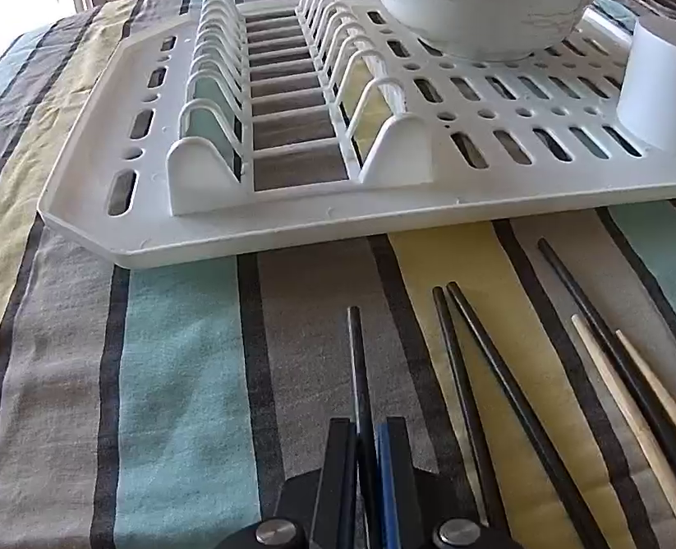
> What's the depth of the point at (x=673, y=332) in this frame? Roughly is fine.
around 0.16 m
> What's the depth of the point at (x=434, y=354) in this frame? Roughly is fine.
around 0.16 m
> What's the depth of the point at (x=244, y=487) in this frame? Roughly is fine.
around 0.13 m
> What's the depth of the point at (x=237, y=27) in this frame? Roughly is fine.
around 0.34 m
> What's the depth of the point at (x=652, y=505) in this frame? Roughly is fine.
around 0.12 m
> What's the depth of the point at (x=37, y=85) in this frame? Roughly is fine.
around 0.33 m
